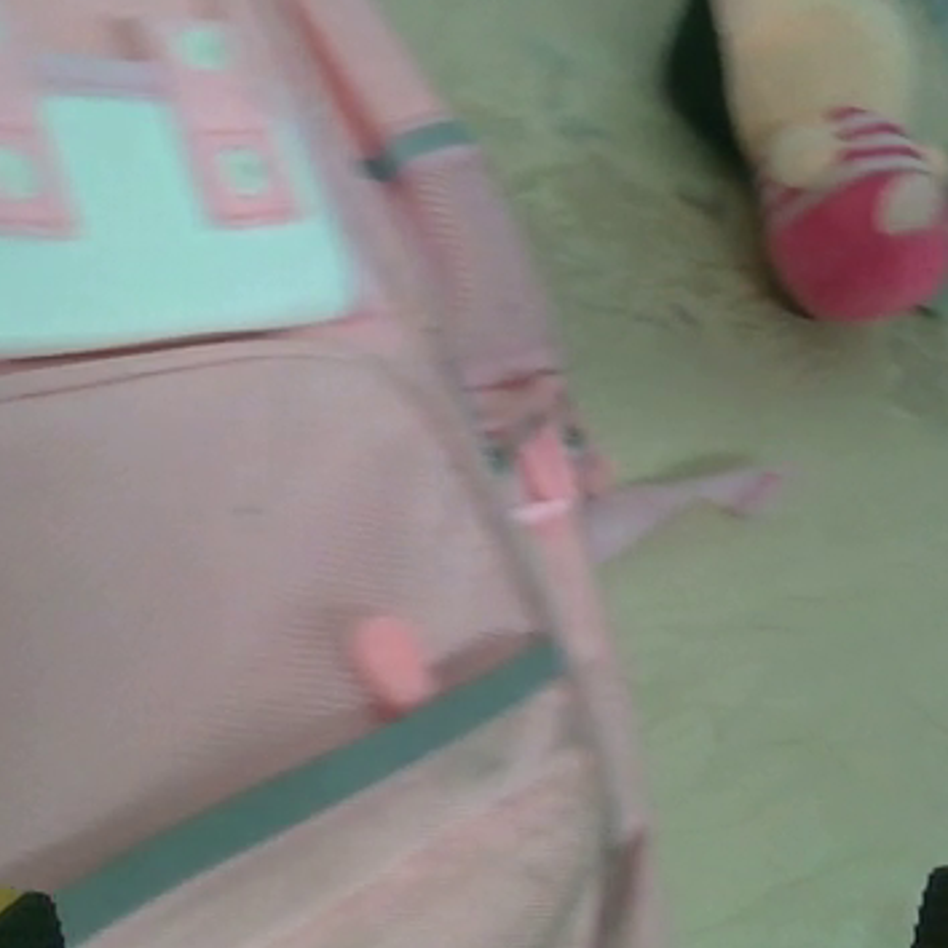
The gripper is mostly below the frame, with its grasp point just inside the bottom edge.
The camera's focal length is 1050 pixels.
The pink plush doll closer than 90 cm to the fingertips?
yes
